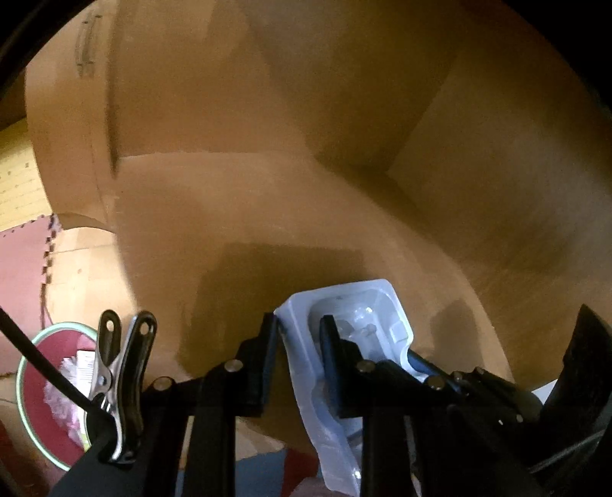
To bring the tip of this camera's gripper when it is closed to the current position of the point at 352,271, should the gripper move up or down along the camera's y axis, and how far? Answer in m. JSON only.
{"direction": "up", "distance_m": 0.026}

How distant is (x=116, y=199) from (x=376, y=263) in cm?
23.3

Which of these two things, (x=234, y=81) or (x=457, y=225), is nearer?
(x=234, y=81)

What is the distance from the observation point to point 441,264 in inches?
9.73

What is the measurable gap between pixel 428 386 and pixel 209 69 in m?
0.261

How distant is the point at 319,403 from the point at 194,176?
202 mm

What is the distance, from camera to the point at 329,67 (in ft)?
0.582

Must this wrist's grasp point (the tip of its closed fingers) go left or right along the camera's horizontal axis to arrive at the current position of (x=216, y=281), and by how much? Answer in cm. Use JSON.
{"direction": "left", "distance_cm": 5.0}

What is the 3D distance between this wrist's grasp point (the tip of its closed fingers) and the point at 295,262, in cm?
5.2

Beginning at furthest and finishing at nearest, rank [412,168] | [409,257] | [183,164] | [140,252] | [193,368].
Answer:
[412,168]
[409,257]
[183,164]
[140,252]
[193,368]

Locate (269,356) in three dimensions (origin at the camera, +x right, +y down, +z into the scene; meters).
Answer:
(-0.011, 0.040, 0.092)

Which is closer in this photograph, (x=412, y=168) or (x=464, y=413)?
(x=464, y=413)

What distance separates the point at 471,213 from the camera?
23.6cm

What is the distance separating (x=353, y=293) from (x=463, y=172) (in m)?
0.252

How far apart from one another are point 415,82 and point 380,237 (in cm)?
21.7

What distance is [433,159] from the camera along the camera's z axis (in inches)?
10.69

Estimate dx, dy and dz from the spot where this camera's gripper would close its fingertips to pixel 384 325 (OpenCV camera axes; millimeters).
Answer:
(57, 7, 8)

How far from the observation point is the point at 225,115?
0.192m

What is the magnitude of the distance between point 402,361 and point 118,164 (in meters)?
0.298

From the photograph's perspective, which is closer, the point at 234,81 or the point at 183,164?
the point at 234,81

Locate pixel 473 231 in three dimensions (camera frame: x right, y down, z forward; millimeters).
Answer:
(227, -37, 238)

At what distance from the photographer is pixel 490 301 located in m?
0.221

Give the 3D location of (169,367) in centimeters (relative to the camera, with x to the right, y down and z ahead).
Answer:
(-6.6, 5.5, 9.9)

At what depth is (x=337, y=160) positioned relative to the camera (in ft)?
0.960

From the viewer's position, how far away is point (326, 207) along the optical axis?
0.737 ft

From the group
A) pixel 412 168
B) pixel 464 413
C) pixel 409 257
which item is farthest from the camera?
pixel 412 168

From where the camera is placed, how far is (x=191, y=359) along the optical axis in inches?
4.19
